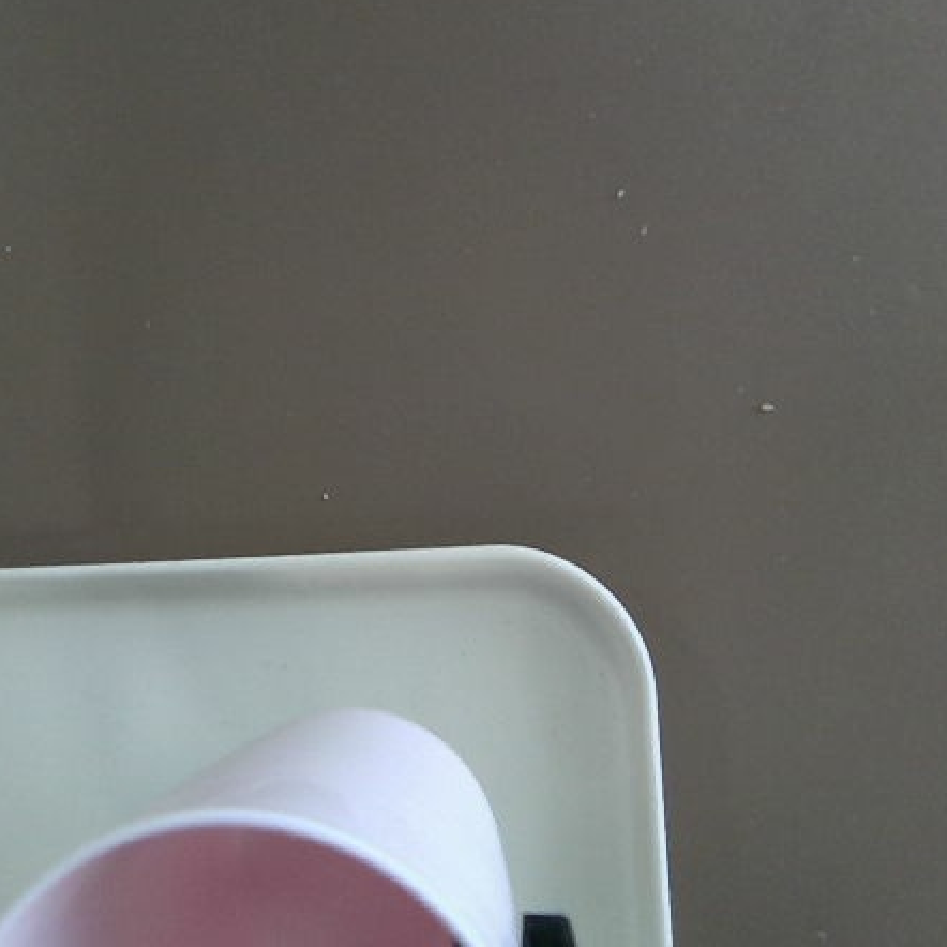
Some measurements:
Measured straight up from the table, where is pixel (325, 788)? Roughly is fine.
34 millimetres
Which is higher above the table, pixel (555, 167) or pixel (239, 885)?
pixel (239, 885)
